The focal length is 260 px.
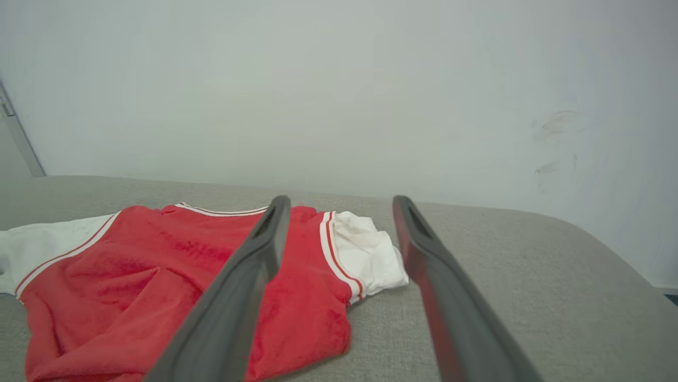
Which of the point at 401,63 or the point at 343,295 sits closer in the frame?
the point at 343,295

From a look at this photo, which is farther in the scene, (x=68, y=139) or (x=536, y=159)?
(x=68, y=139)

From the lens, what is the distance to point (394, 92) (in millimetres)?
522

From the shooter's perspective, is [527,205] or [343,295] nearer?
[343,295]

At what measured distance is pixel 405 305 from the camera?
23.7 cm

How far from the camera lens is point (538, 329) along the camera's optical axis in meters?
0.220

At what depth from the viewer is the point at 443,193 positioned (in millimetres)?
599

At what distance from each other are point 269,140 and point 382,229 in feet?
1.226

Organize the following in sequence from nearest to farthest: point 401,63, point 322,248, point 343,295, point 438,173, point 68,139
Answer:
point 343,295 → point 322,248 → point 401,63 → point 438,173 → point 68,139

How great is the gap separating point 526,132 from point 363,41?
38.0 cm

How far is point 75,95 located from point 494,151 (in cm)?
101.1

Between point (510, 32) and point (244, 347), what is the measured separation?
611 mm

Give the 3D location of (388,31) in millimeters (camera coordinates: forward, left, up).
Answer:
(481, -96, 296)

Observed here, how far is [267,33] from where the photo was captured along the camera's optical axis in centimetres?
50.8

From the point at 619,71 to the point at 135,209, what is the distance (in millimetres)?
843

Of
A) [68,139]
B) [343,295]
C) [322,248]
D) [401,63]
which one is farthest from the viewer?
[68,139]

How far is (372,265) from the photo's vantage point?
26.1 cm

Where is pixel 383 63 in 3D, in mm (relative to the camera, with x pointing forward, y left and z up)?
(504, -90, 246)

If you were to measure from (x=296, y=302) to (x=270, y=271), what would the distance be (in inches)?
6.05

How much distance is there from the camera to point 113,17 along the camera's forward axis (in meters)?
0.528

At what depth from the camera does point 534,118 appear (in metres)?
0.509

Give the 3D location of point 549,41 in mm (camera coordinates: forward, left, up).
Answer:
(453, -388, 269)

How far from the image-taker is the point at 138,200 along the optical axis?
1.307ft
